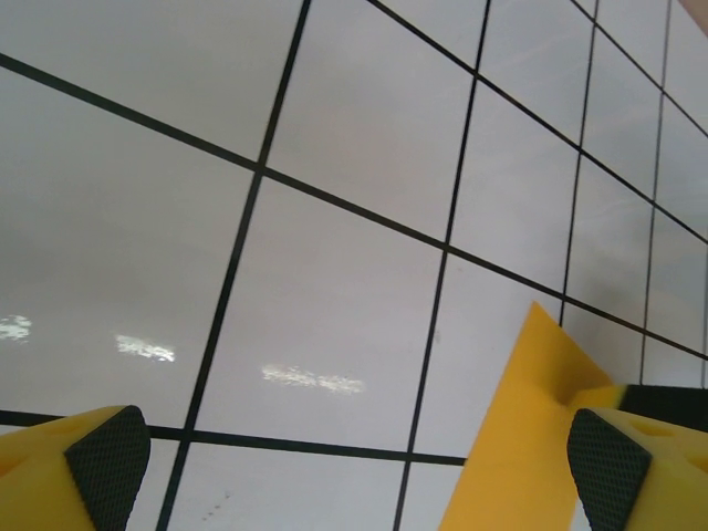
What is the distance between the point at (284, 358) and the point at (604, 123), measured point to point?
[a] 4.7 cm [b] 27.9 cm [c] 8.5 cm [d] 15.4 cm
=> b
What is the distance between the point at (272, 97) and the point at (479, 289), measured point to point?
[a] 13.7 cm [b] 3.3 cm [c] 6.7 cm
=> a
What is the distance between the point at (524, 416) and the point at (342, 501), measured point to point?
[a] 53.6 cm [b] 5.5 cm [c] 11.8 cm [d] 25.1 cm
=> c
Would the point at (342, 501) be farther from the viewpoint than the point at (604, 123)?
[a] No [b] Yes
=> a
Check which of the point at (272, 97) and the point at (414, 360) is farther from the camera.
[a] the point at (272, 97) [b] the point at (414, 360)
=> b
How far away from the viewer does the point at (524, 416) sit?
[a] 24.0 cm [b] 37.4 cm [c] 58.3 cm
=> a
